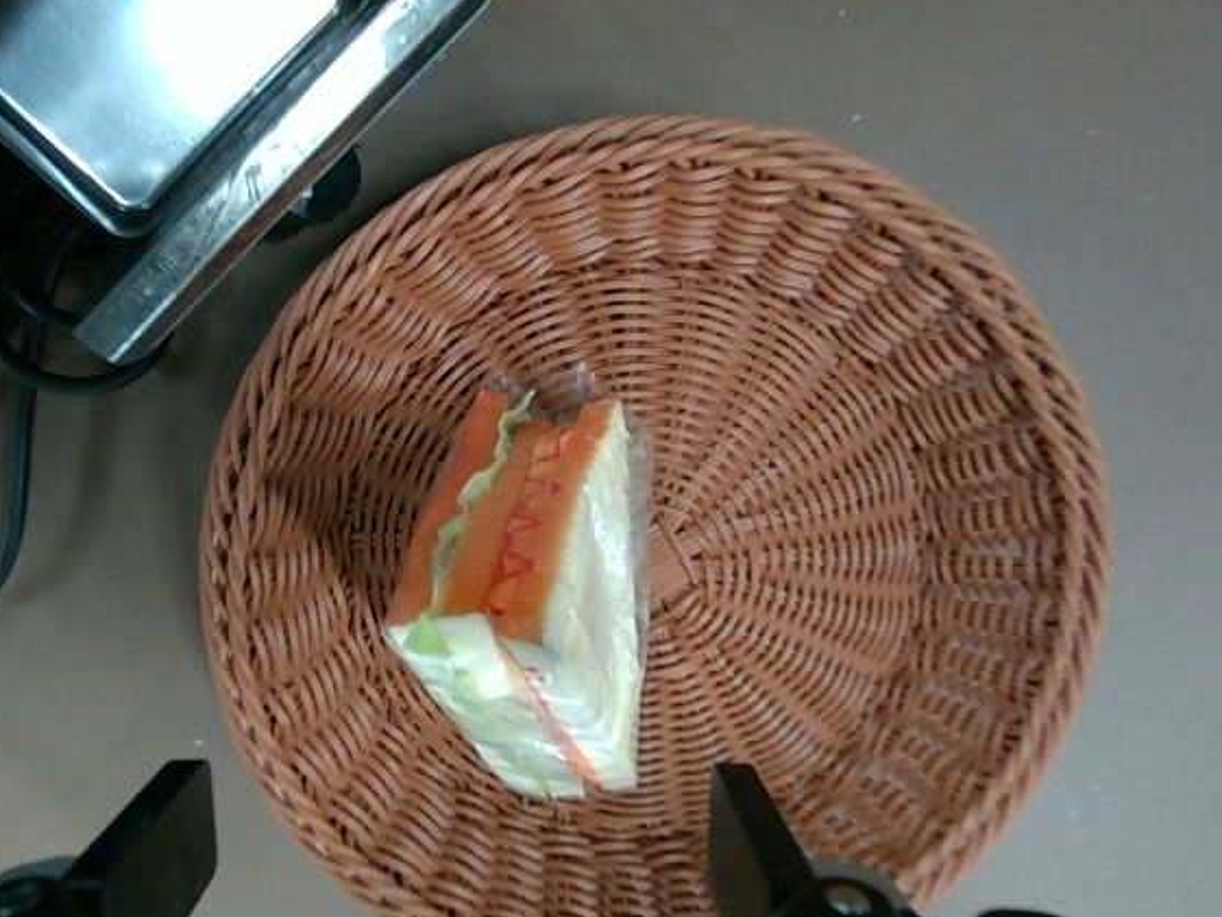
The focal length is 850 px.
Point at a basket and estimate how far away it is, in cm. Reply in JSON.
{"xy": [876, 412], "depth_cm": 30.6}
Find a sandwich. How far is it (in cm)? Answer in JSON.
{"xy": [532, 600], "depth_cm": 20.1}
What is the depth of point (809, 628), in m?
0.310
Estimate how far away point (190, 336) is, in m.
0.310
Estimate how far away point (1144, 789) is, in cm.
34.7
